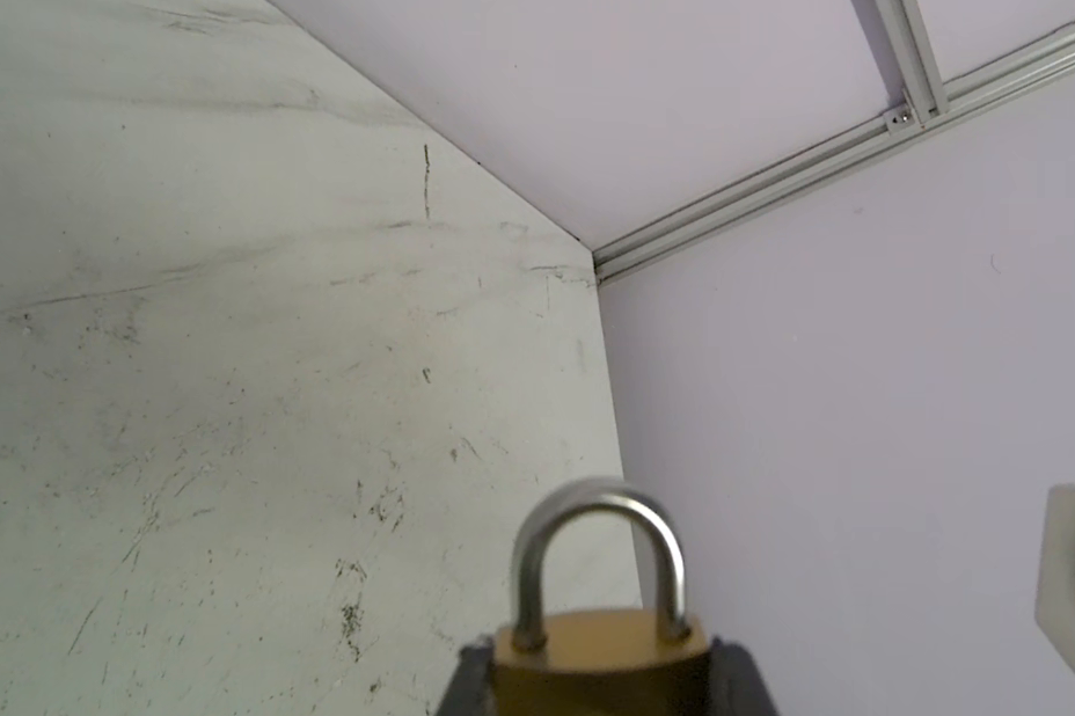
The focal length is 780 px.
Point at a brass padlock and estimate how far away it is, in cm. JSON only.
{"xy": [594, 676], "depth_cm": 8.4}
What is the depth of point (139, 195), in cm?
40.9
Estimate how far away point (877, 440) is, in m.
0.729
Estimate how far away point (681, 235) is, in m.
0.886
